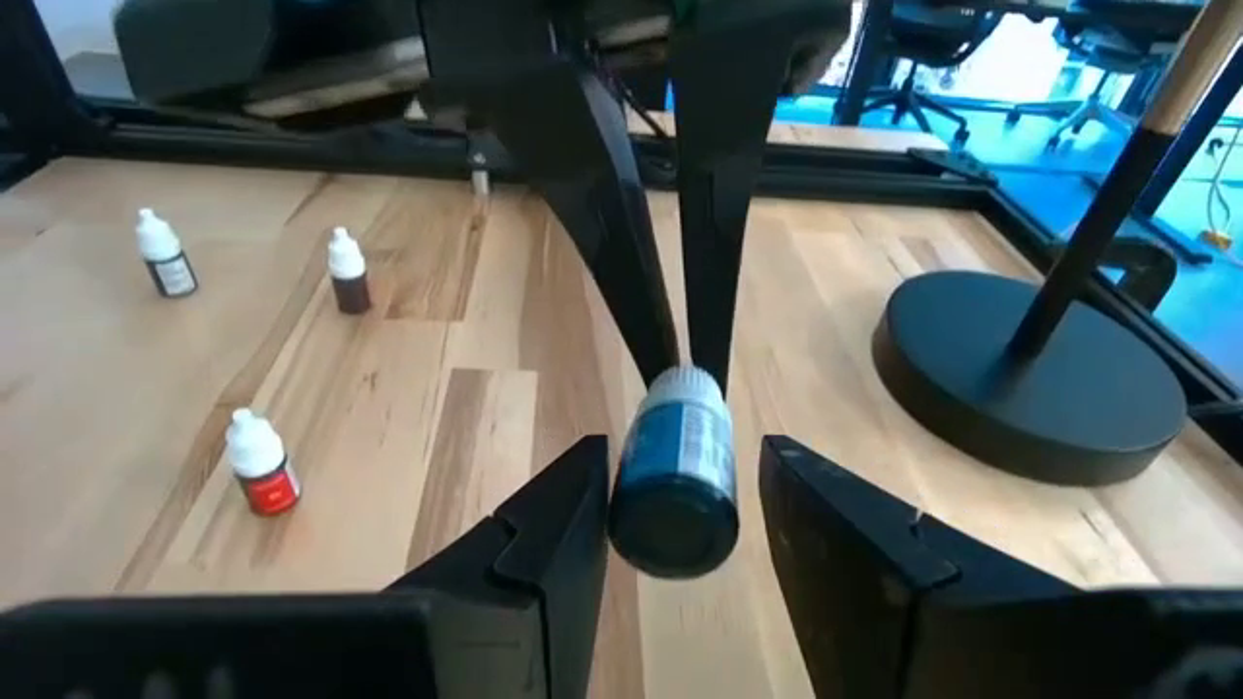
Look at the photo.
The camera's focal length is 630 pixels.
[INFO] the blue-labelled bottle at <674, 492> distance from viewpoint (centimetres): 8.9
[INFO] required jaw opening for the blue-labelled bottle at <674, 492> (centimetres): 1.8
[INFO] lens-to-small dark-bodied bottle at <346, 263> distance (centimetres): 33.9
